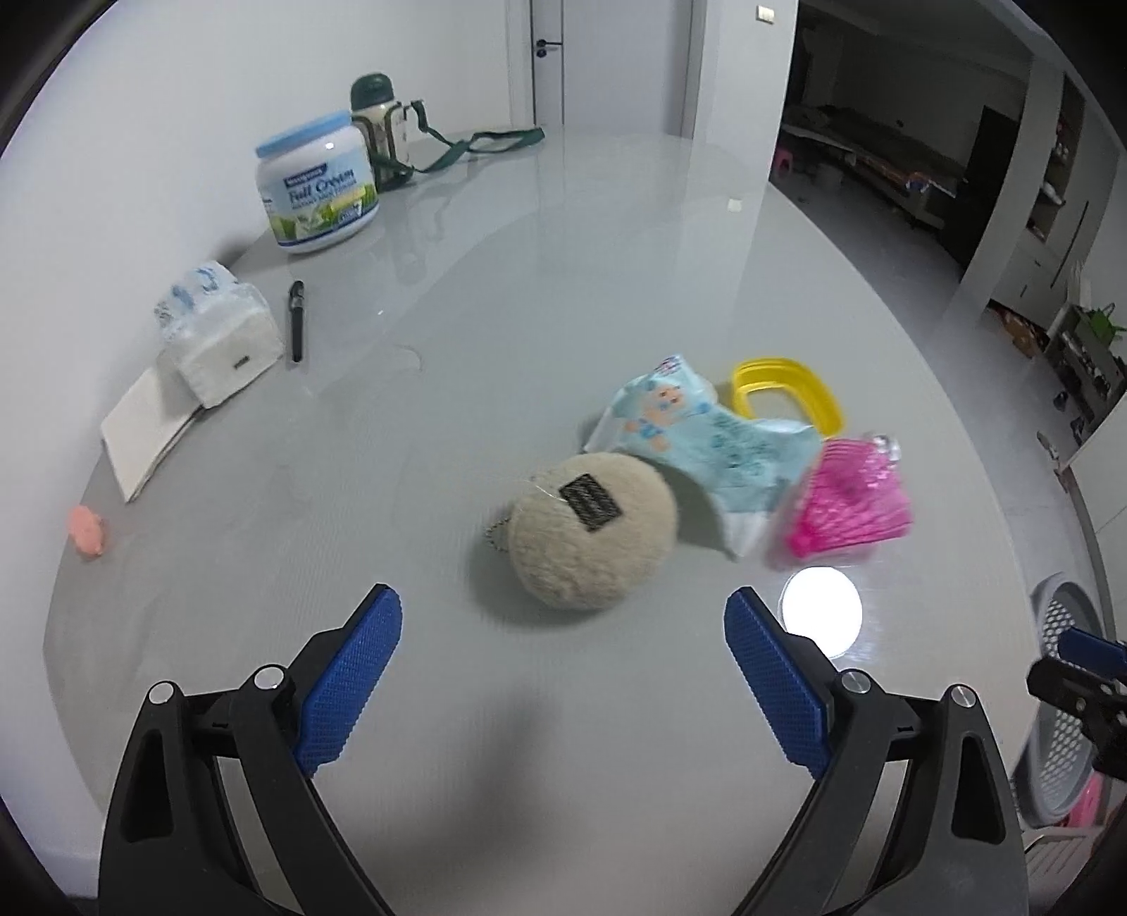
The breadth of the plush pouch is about 3.0 inches.
